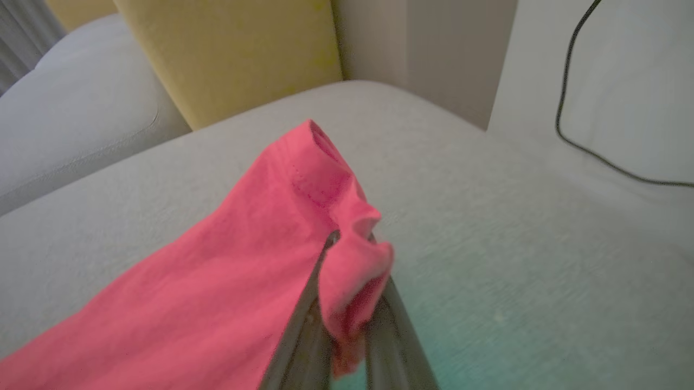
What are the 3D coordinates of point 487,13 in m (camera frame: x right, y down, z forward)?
(0.229, -0.334, 0.426)

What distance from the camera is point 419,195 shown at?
0.201 metres

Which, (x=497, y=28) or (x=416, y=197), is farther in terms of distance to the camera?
(x=497, y=28)

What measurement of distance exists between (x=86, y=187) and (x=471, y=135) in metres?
0.399

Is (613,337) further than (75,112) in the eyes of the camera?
No

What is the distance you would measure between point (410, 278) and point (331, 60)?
0.480 m

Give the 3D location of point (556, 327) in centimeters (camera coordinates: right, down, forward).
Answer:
(10.6, 5.6, 13.3)

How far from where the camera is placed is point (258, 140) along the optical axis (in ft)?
0.928

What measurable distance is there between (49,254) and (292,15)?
43.8 centimetres

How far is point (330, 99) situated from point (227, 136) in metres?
0.131

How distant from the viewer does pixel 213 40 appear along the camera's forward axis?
1.264 ft

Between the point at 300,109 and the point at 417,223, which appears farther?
the point at 300,109

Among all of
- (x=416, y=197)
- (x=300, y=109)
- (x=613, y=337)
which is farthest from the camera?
(x=300, y=109)

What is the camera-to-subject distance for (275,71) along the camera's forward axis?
45.6 cm

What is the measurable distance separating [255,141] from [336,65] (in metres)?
0.323

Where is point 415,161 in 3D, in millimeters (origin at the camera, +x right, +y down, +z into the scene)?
(58, -48, 228)

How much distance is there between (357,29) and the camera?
451 mm

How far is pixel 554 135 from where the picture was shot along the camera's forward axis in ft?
1.666

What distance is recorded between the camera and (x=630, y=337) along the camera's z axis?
0.414 feet

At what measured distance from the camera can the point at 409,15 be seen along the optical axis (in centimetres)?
36.0

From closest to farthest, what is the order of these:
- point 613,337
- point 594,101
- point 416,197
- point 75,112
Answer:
point 613,337 → point 416,197 → point 594,101 → point 75,112

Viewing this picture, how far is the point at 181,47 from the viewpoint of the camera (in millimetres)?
377

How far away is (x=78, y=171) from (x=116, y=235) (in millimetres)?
359
